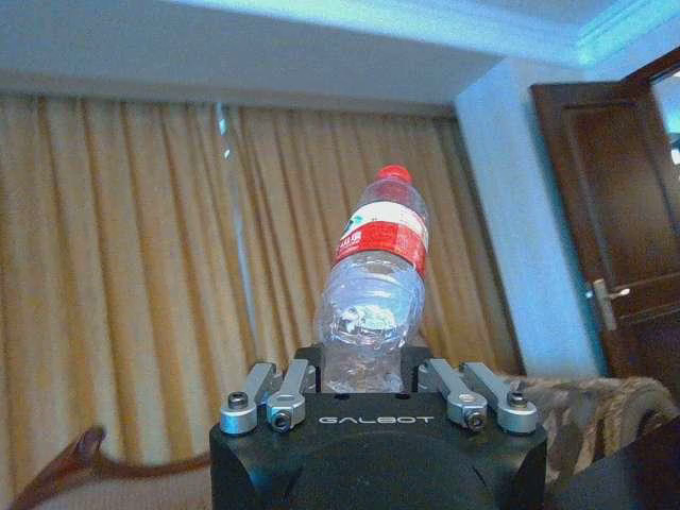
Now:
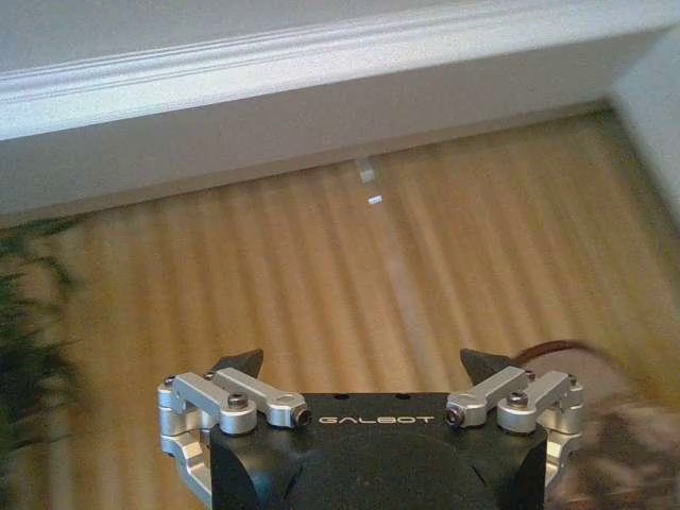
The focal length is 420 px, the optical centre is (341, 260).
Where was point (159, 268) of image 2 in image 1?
out of view
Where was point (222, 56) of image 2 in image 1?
out of view
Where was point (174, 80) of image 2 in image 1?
out of view
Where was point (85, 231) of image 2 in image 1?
out of view
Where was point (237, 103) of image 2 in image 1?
out of view
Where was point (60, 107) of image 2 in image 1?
out of view
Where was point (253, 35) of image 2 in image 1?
out of view
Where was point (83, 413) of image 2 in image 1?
out of view
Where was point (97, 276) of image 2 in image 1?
out of view
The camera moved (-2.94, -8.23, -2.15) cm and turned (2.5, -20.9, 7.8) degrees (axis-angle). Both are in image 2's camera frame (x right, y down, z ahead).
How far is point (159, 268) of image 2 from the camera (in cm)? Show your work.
Match in image 1: out of view, so can't triangulate
Depth by eye ~ 172.0 cm
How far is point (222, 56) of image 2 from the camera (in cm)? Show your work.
Match in image 1: out of view, so can't triangulate
Depth by eye ~ 130.7 cm
